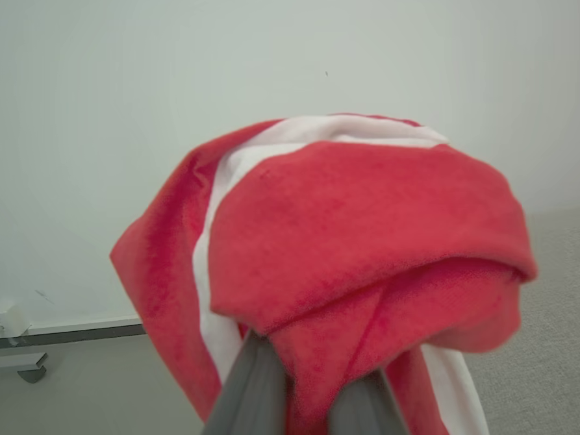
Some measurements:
the point at (84, 121) z distance from camera = 71.6 centimetres.
the point at (320, 58) z distance from camera = 62.6 centimetres.
the point at (270, 61) z distance from camera = 63.7 centimetres.
